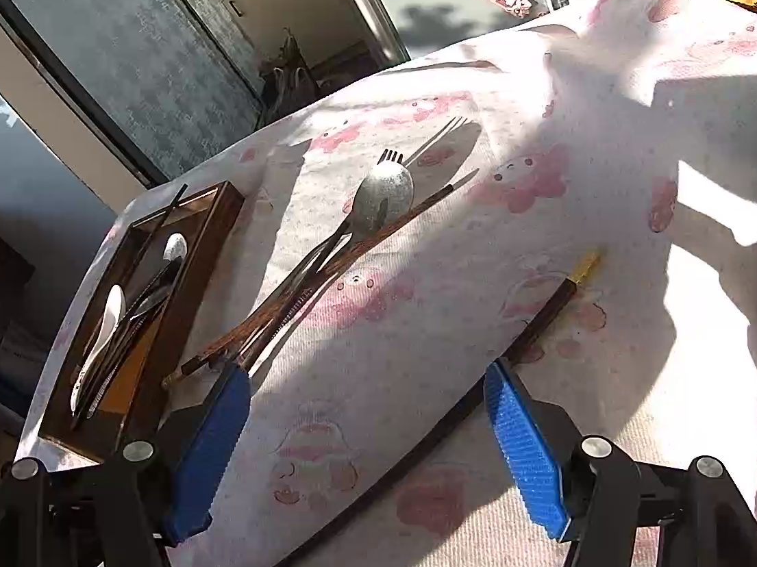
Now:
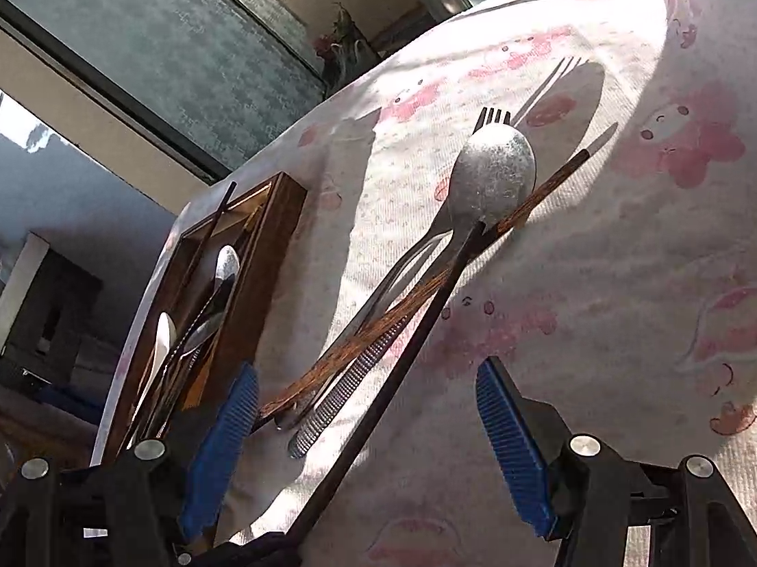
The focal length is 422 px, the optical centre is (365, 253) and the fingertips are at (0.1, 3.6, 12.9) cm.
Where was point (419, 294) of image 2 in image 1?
[324, 274]
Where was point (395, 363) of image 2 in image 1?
[302, 320]
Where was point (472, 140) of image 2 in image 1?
[373, 172]
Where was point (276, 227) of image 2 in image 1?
[218, 225]
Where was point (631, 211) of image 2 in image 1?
[476, 227]
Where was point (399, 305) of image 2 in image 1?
[309, 281]
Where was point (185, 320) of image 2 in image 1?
[135, 292]
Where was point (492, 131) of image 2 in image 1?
[387, 167]
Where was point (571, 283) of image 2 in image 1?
[428, 270]
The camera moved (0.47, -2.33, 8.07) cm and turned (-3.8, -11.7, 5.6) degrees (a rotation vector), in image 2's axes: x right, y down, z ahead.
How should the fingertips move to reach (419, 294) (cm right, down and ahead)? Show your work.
Match in image 1: (324, 274)
Lens distortion: small
With the camera's turn undone = (324, 274) rotated by (3.8, 11.7, -5.6) degrees = (411, 246)
Shift in y = 246 - 294 = -48 px
Pixels from centre = 246 - 253 = -7 px
Depth = (focal length * move down - pixels from centre * move ahead) / shift = (422 * (-2.33) - (-7) * 8.07) / (-48) = (-983.26 - (-56.49)) / (-48) = -926.77 / (-48) = 19.3 cm
Right of the camera = (x - centre x) * depth / focal length = (419 - 365) * 19.3 / 422 = 2.5 cm
Down from the camera = (y - centre y) * depth / focal length = (294 - 253) * 19.3 / 422 = 1.9 cm
Offset = (right, down, depth) - fingertips = (2.5, 1.9, 19.3) - (0.1, 3.6, 12.9) = (2.4, -1.7, 6.4) cm
If I closed now, would that point be between the fingertips? no
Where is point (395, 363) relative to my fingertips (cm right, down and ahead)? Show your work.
Match in image 1: (302, 320)
Lens distortion: small
With the camera's turn undone = (302, 320) rotated by (3.8, 11.7, -5.6) degrees = (394, 293)
Shift in y = 293 - 363 = -70 px
Pixels from centre = 293 - 253 = 40 px
Depth = (focal length * move down - pixels from centre * move ahead) / shift = (422 * (-2.33) - 40 * 8.07) / (-70) = (-983.26 - 322.8) / (-70) = -1306.06 / (-70) = 18.7 cm
Right of the camera = (x - centre x) * depth / focal length = (395 - 365) * 18.7 / 422 = 1.3 cm
Down from the camera = (y - centre y) * depth / focal length = (363 - 253) * 18.7 / 422 = 4.9 cm
Offset = (right, down, depth) - fingertips = (1.3, 4.9, 18.7) - (0.1, 3.6, 12.9) = (1.2, 1.3, 5.8) cm
If I closed now, would that point be between the fingertips? no
